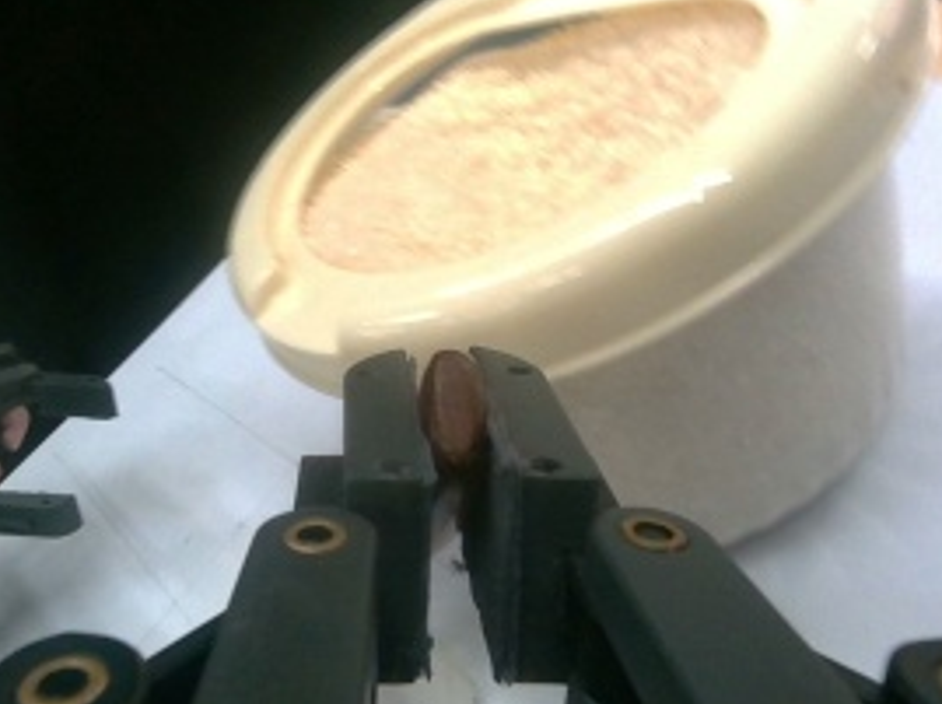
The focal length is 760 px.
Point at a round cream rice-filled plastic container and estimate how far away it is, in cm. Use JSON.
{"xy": [667, 243], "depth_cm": 14.9}
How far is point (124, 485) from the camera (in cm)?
47.5
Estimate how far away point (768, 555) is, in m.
0.24
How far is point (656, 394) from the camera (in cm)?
18.2
